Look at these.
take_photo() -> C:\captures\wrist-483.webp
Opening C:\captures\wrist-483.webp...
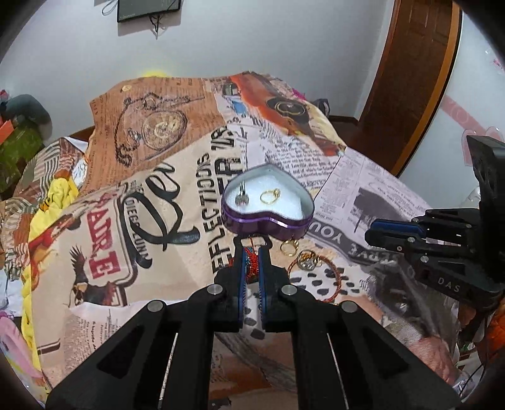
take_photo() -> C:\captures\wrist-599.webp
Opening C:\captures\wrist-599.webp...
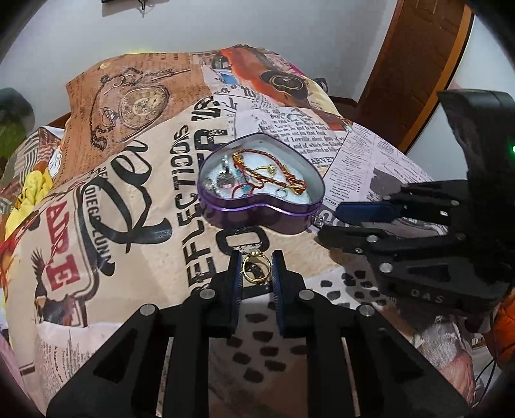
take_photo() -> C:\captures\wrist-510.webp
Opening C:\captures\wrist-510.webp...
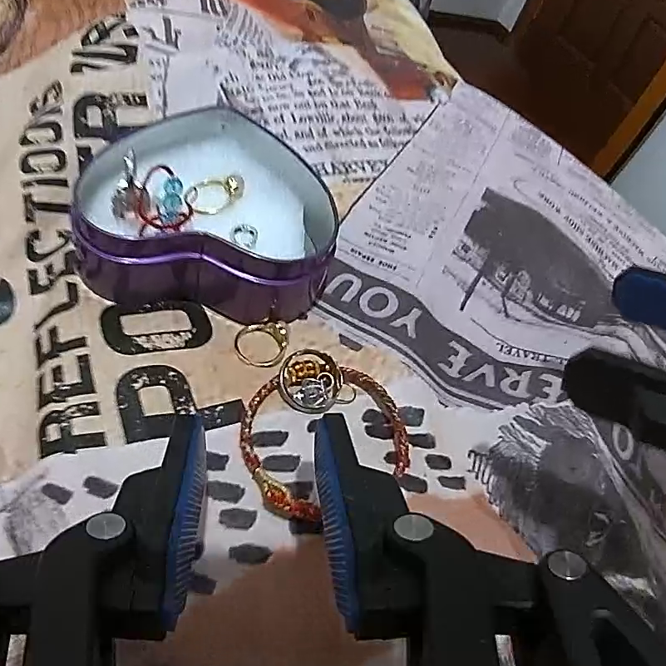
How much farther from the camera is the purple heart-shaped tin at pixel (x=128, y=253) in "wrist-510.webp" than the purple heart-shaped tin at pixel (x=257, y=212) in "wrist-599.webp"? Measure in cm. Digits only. 2.6
